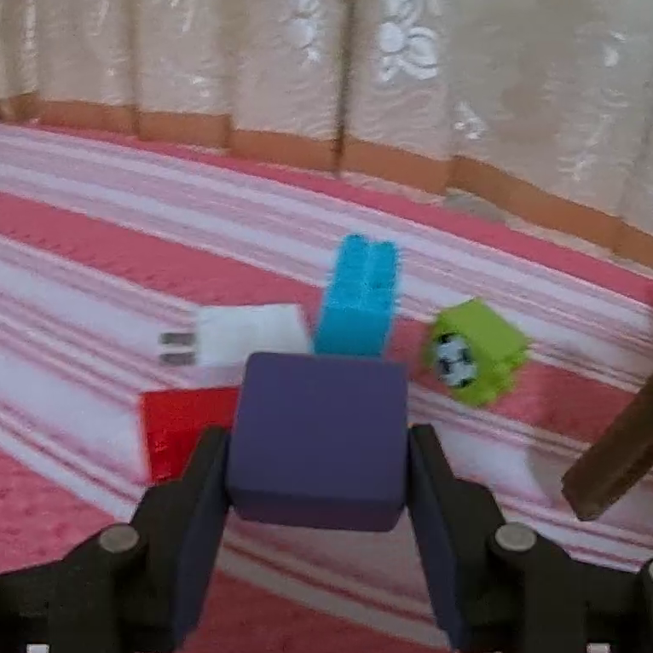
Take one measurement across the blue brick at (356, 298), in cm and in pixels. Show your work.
Real size ≈ 3.1 cm
Opposite edges: (324, 291), (393, 306)
Size in pixels = √((393 - 324)² + (306 - 291)²) = 71 px
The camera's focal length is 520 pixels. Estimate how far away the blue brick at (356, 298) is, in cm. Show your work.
Distance from the camera = focal length × real size / size in pixels = 520 × 3.1 / 71 = 22.7 cm
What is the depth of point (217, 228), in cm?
33.4
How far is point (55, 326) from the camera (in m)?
0.234
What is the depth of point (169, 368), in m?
0.225
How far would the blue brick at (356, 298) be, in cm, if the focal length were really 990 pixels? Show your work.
Distance from the camera = focal length × real size / size in pixels = 990 × 3.1 / 71 = 43.2 cm
